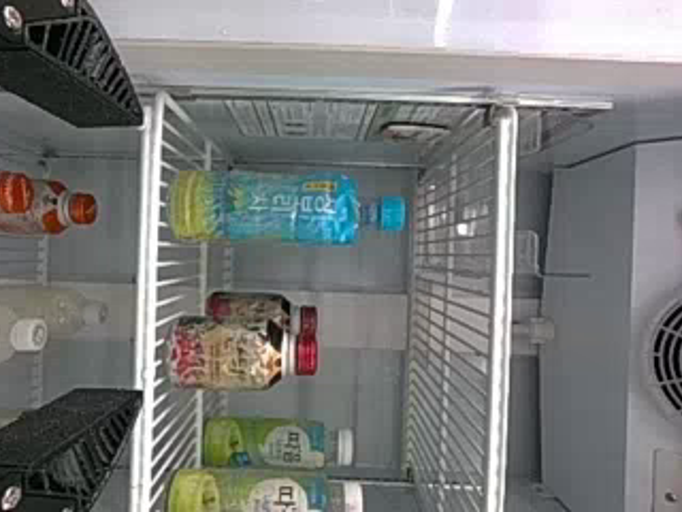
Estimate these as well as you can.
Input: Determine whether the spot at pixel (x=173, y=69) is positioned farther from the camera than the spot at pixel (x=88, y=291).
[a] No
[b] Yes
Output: [a] No
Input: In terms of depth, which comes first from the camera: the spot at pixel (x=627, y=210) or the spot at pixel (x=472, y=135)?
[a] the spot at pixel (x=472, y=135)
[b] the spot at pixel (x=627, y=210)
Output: [a] the spot at pixel (x=472, y=135)
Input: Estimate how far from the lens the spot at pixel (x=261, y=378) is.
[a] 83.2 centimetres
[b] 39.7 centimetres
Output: [b] 39.7 centimetres
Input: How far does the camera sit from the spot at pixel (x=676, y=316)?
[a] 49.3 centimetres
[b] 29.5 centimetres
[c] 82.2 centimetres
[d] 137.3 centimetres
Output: [a] 49.3 centimetres
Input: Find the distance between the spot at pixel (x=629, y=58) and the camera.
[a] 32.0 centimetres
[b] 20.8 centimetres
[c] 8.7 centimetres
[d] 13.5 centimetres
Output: [a] 32.0 centimetres
